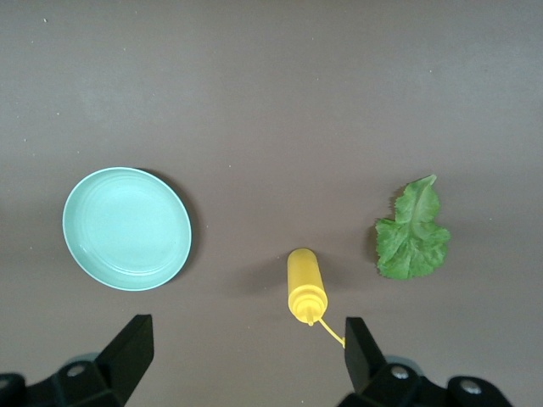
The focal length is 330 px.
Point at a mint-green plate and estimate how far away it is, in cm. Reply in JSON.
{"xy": [125, 220], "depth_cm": 51.7}
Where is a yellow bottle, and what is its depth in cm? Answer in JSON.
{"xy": [308, 301], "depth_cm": 37.9}
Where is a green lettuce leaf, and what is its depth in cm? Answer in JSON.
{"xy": [411, 243], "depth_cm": 50.9}
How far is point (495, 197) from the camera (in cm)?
49.8
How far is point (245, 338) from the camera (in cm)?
56.6
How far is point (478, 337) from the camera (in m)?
0.55
